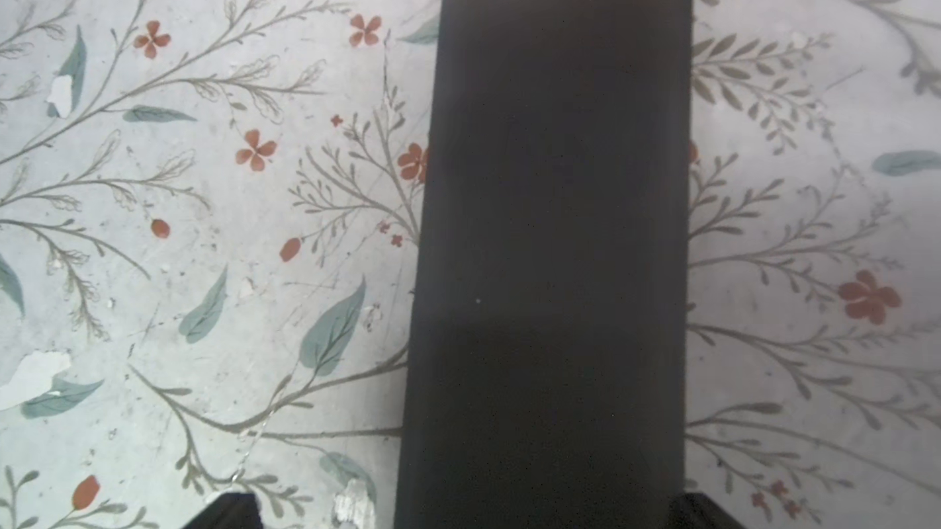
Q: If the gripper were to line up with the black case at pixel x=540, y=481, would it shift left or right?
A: Right, as far as I can tell.
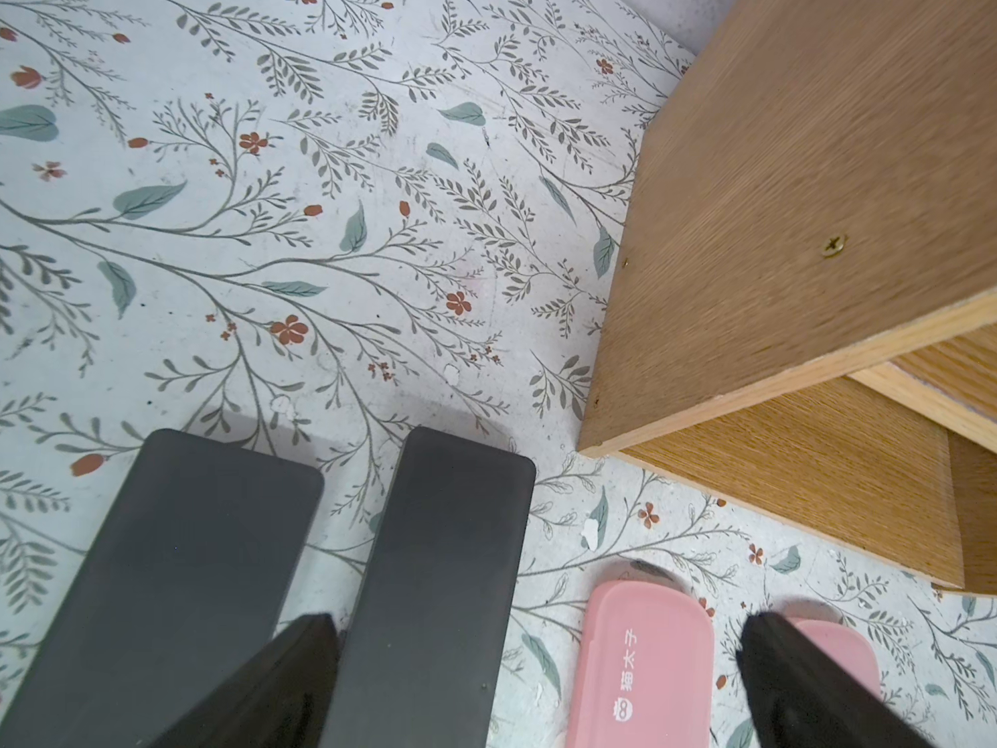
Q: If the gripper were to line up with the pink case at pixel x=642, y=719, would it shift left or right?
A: Right, as far as I can tell.
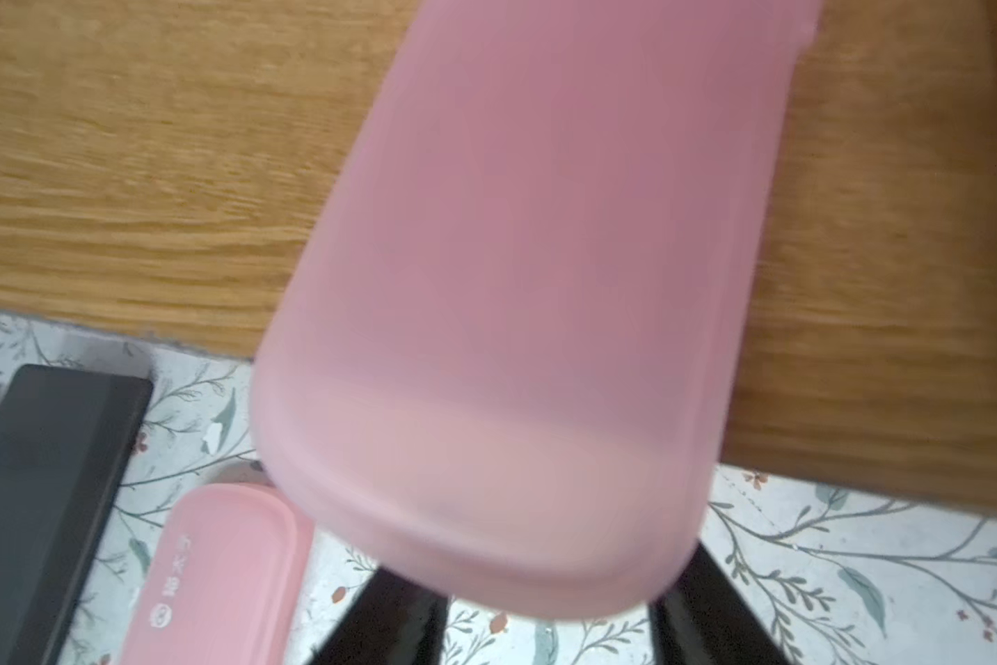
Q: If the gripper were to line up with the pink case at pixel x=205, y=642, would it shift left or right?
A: Left, as far as I can tell.
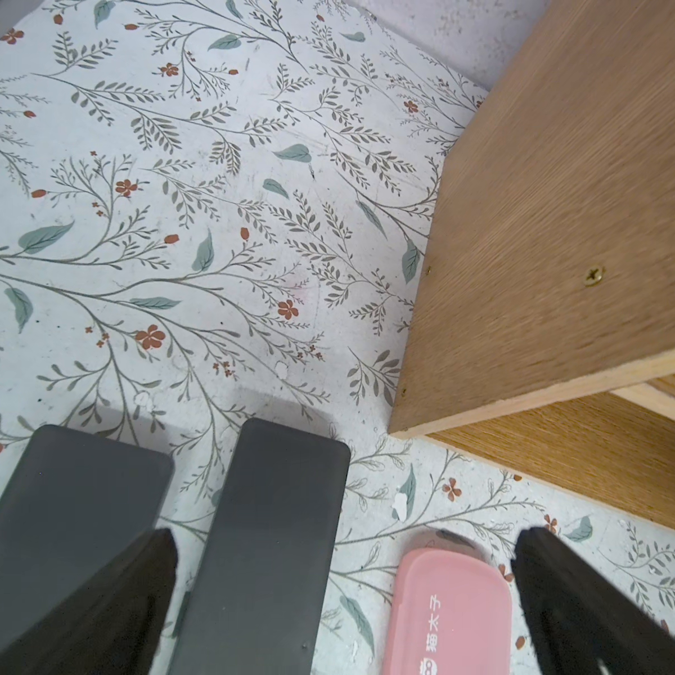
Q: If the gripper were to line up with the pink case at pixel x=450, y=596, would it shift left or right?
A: Right, as far as I can tell.
